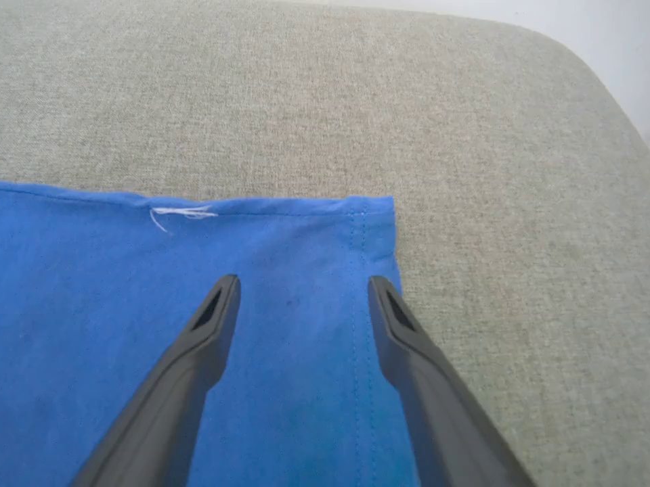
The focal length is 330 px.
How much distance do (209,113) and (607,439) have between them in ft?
0.74

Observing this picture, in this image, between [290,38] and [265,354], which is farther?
[290,38]

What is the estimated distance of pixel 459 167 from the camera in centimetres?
18.0

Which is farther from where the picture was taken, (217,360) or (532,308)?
(532,308)

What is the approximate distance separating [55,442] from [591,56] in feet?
2.06

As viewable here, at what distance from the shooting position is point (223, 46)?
0.680 ft

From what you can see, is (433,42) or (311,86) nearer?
(311,86)

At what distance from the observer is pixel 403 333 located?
0.276ft

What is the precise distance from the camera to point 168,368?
0.230ft

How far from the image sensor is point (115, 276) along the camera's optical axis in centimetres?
12.1

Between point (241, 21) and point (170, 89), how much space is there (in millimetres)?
94

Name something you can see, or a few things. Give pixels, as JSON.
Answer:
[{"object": "white thread", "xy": [187, 212]}]

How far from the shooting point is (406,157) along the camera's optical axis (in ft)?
0.58

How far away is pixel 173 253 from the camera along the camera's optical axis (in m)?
0.13

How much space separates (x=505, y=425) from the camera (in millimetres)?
124

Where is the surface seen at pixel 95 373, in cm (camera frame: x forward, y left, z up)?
(10.7, 7.7, -4.4)

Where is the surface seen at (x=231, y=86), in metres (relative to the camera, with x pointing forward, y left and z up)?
(0.185, 0.053, 0.089)

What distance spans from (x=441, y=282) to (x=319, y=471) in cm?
8.5
